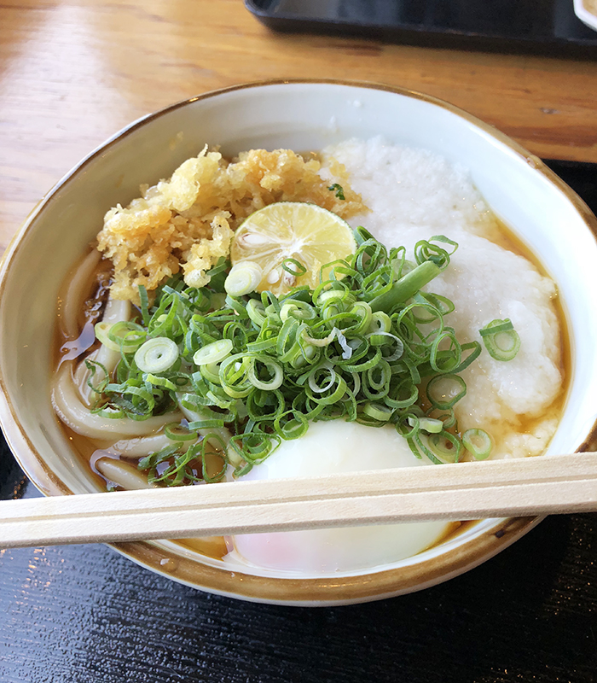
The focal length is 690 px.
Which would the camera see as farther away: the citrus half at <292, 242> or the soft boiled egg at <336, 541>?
The citrus half.
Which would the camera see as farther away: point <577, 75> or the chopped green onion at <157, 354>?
Point <577, 75>.
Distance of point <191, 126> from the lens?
22.8 cm.
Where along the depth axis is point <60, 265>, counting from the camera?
21.5 cm.
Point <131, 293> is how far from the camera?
21.1 cm.
